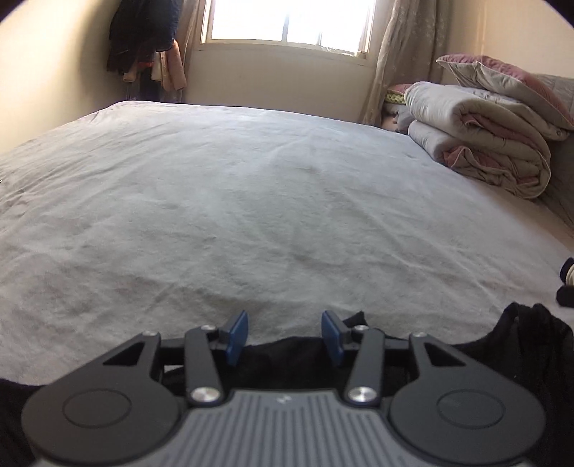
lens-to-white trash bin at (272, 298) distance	no white trash bin in view
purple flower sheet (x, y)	no purple flower sheet in view
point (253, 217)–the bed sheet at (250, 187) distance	8 centimeters
